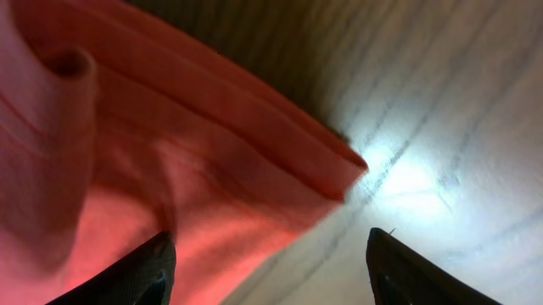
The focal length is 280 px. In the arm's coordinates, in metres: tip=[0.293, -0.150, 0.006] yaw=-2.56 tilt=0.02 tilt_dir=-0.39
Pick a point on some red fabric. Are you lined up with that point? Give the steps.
Red fabric: pixel (155, 144)
Spot straight below the gripper: (269, 226)
Offset right in the image ≈ -0.040 m
Offset up in the image ≈ 0.034 m
Image right, in the arm's axes = (cos(yaw), sin(yaw)) = (cos(-2.56), sin(-2.56)) = (-0.836, -0.549)
Image up, in the arm's axes = (-sin(yaw), cos(yaw)) = (0.549, -0.836)
Move = offset right × image right + offset up × image up = -0.040 × (-0.836, -0.549) + 0.034 × (0.549, -0.836) = (0.052, -0.006) m
New position = tip + move = (0.293, -0.150) + (0.052, -0.006) = (0.345, -0.156) m
Length of the move = √(0.052² + (-0.006)²) = 0.052 m
Lined up (within 0.02 m)? 0.052 ≥ 0.02, so no
